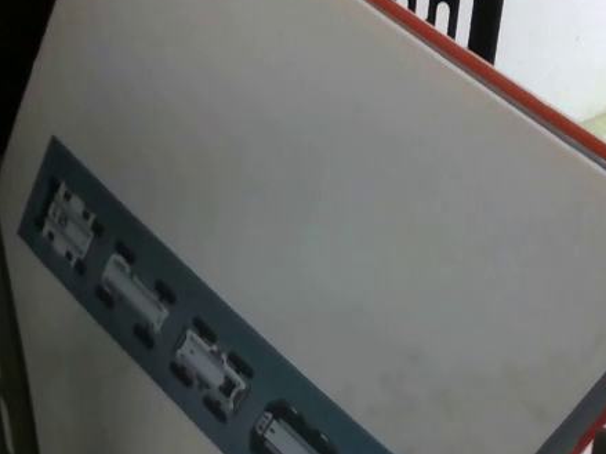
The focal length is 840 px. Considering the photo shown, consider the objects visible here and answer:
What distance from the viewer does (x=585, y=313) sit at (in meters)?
0.20

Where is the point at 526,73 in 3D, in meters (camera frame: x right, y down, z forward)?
(0.177, -0.121, 0.668)

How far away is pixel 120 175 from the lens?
279mm

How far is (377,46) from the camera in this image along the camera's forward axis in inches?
8.84

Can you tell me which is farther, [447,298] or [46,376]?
[46,376]

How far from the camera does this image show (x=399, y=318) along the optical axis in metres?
0.23

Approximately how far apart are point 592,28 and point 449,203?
0.55 meters

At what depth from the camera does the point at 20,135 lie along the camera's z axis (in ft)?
1.01

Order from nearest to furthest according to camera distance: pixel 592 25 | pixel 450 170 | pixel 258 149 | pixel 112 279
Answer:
pixel 450 170 → pixel 258 149 → pixel 112 279 → pixel 592 25

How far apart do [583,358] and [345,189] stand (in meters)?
0.08

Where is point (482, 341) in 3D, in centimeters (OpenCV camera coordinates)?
(4.7, 3.0, 21.6)

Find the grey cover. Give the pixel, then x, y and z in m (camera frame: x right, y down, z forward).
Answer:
[344, 254], at (0.012, 0.008, 0.235)

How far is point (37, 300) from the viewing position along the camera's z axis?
0.31m

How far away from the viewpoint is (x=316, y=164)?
0.24 m

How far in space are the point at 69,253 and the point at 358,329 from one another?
11.7 centimetres

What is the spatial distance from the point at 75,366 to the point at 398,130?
154 mm

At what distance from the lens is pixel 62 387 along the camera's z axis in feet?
1.01

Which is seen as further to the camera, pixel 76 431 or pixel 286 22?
pixel 76 431
